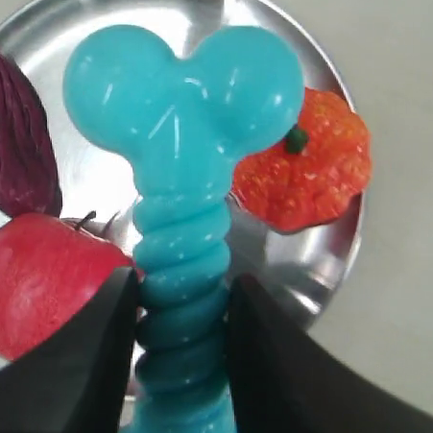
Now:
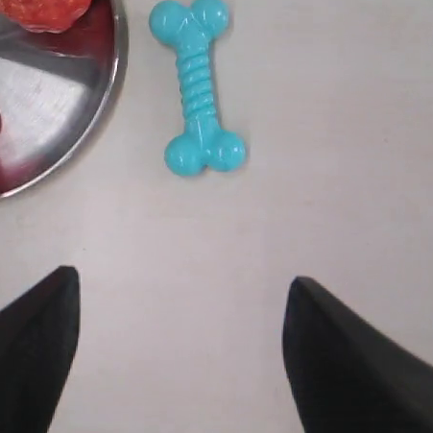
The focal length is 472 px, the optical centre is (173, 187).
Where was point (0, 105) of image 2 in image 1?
hidden
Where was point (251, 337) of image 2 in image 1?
out of view
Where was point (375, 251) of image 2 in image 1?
out of view
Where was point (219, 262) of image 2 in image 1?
out of view
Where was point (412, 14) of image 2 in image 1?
out of view
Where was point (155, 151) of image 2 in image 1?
hidden
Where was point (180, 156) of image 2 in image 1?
out of view
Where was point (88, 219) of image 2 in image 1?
out of view
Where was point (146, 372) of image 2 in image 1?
out of view
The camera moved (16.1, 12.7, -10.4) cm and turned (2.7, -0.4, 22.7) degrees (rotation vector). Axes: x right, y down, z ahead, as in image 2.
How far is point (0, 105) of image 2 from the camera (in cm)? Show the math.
Same point in image 1: hidden, so can't triangulate
Depth by eye ≈ 39.1 cm
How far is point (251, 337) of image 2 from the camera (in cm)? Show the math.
Same point in image 1: out of view, so can't triangulate
Depth by eye ≈ 36.0 cm
